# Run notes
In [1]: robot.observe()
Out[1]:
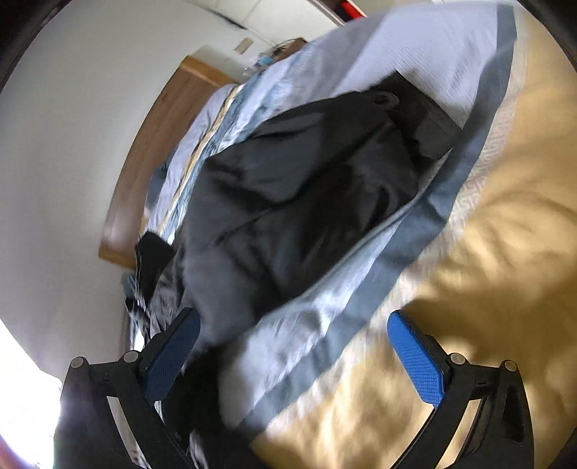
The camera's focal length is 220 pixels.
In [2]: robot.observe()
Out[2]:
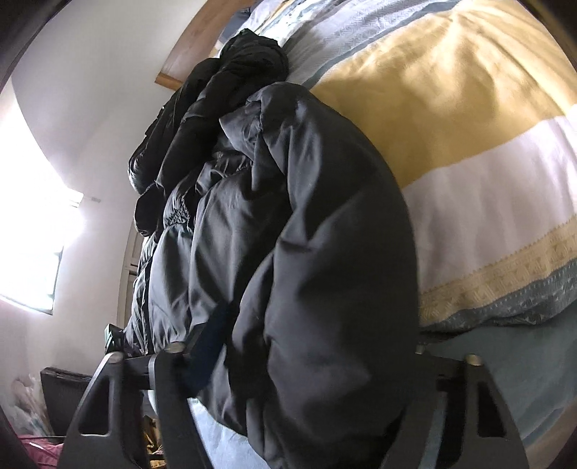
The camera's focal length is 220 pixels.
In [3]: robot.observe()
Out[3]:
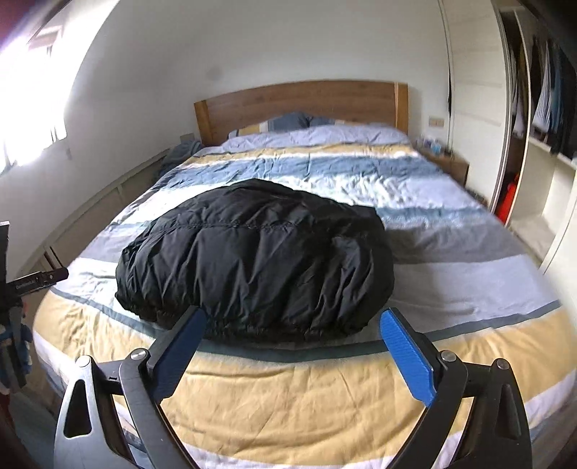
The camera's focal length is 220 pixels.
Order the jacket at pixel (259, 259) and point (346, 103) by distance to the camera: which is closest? The jacket at pixel (259, 259)
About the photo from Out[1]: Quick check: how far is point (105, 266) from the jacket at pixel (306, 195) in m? 2.313 m
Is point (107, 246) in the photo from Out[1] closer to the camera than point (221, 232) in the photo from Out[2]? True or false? False
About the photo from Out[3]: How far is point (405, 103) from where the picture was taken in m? 1.406 m
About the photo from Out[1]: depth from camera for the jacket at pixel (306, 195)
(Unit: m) 0.123 m
